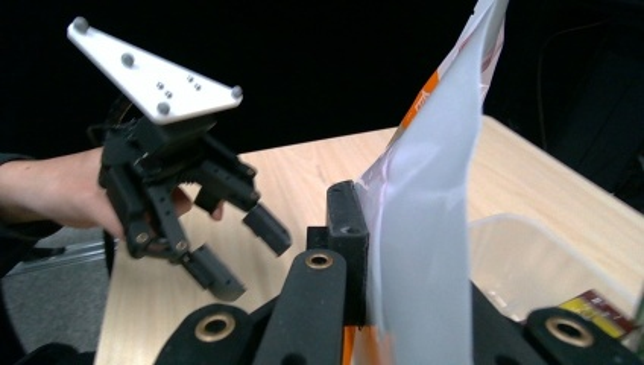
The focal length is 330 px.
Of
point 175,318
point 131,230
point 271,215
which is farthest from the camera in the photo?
point 175,318

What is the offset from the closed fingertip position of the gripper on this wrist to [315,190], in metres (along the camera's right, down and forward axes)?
(-0.017, 0.005, 0.323)

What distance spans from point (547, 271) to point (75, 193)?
35.7cm

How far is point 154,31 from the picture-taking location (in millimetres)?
601

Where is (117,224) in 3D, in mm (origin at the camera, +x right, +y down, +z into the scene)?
(-135, 28, 217)

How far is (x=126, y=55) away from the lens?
0.18m

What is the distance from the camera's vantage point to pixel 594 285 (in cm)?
22.9

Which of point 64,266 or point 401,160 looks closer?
point 401,160

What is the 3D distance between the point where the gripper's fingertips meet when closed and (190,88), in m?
0.15

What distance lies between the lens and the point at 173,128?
20.8 cm

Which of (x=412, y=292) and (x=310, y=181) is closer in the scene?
(x=412, y=292)

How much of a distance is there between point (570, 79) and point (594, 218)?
0.98m

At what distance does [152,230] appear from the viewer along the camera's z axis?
0.670 ft

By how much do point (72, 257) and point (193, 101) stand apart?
4.071 feet

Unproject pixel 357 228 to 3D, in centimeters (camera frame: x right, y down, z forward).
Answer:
(0.9, 1.1, 8.1)

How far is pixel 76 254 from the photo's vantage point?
112.9cm

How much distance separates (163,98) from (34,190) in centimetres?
13.8

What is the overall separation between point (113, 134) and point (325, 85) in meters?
0.62

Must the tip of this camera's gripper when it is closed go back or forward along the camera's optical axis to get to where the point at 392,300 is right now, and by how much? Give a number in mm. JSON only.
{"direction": "back", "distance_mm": 46}

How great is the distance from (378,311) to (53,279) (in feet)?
4.42

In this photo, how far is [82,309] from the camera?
981mm

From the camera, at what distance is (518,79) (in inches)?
45.93

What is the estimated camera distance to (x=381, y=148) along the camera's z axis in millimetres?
516

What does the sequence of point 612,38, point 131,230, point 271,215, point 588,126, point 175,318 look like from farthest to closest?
point 588,126 > point 612,38 > point 175,318 > point 271,215 > point 131,230

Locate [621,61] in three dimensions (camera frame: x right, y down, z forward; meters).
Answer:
(0.924, -0.371, 1.011)

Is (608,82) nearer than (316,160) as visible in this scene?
No

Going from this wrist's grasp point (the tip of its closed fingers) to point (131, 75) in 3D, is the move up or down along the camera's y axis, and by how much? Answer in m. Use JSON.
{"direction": "up", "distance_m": 0.067}
